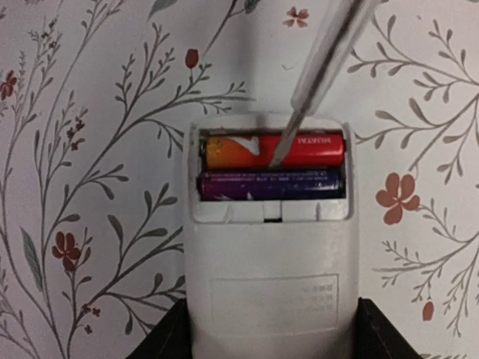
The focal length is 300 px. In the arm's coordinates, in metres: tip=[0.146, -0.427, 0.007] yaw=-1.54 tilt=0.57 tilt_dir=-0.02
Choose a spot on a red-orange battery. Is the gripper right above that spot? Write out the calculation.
Red-orange battery: at (228, 153)
Where the gripper would land: (274, 314)
Gap right in the image ≈ -0.014 m
Gap up in the image ≈ 0.053 m
Image right, in the arm's axes = (cos(yaw), sin(yaw)) = (cos(-1.54), sin(-1.54)) = (0.031, -1.000)
Image up, in the arm's axes = (-sin(yaw), cos(yaw)) = (1.000, 0.031)
Move = gap right * image right + gap up * image up = -0.014 * (0.031, -1.000) + 0.053 * (1.000, 0.031) = (0.053, 0.016) m
Goal = tip + move = (0.146, -0.427) + (0.053, 0.016) = (0.199, -0.411) m
Length of the move = sqrt(0.053^2 + 0.016^2) = 0.055 m
Lined up (within 0.02 m)? 0.055 >= 0.02, so no
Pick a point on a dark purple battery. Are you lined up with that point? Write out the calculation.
Dark purple battery: at (314, 183)
Where the gripper would land: (274, 314)
Gap right in the image ≈ 0.011 m
Gap up in the image ≈ 0.045 m
Image right, in the arm's axes = (cos(yaw), sin(yaw)) = (cos(-1.54), sin(-1.54)) = (0.031, -1.000)
Image up, in the arm's axes = (-sin(yaw), cos(yaw)) = (1.000, 0.031)
Move = gap right * image right + gap up * image up = 0.011 * (0.031, -1.000) + 0.045 * (1.000, 0.031) = (0.045, -0.010) m
Goal = tip + move = (0.146, -0.427) + (0.045, -0.010) = (0.191, -0.437) m
Length of the move = sqrt(0.045^2 + (-0.010)^2) = 0.046 m
Lined up (within 0.02 m)? 0.046 >= 0.02, so no
